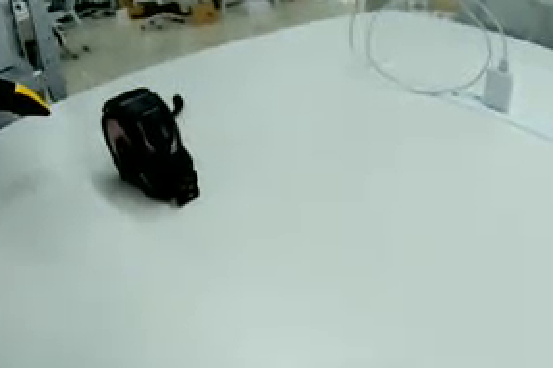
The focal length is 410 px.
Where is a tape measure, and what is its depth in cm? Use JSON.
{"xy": [147, 143], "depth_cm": 32.0}
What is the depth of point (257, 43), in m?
0.726
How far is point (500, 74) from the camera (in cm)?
43.5
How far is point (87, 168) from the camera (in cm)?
39.9
